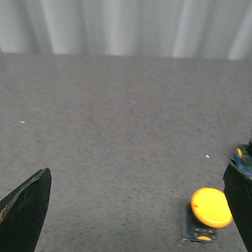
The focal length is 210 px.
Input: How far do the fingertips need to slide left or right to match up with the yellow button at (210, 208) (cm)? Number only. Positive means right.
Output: +8.1
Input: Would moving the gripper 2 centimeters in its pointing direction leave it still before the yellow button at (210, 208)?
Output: Yes.
